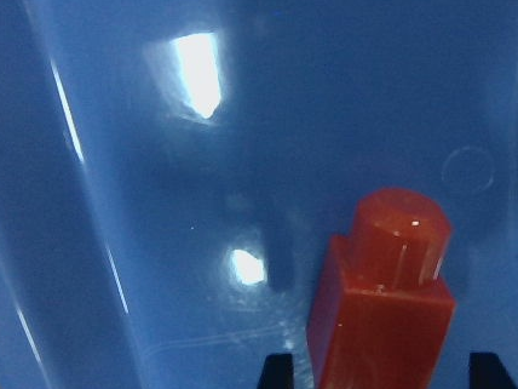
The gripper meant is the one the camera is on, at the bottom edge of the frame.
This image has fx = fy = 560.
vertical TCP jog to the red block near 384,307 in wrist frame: 3 centimeters up
